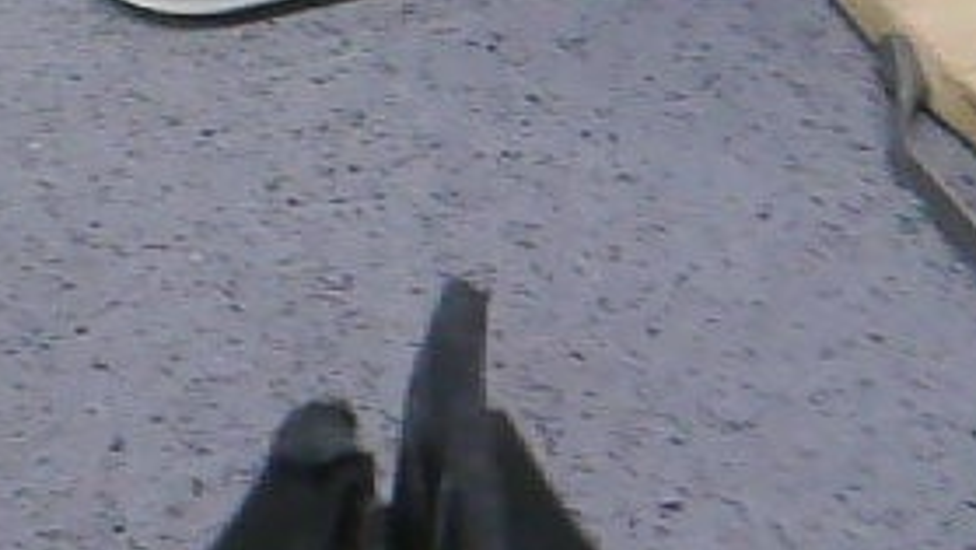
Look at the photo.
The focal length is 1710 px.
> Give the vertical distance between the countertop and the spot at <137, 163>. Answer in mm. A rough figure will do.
0
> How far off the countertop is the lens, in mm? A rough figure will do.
266
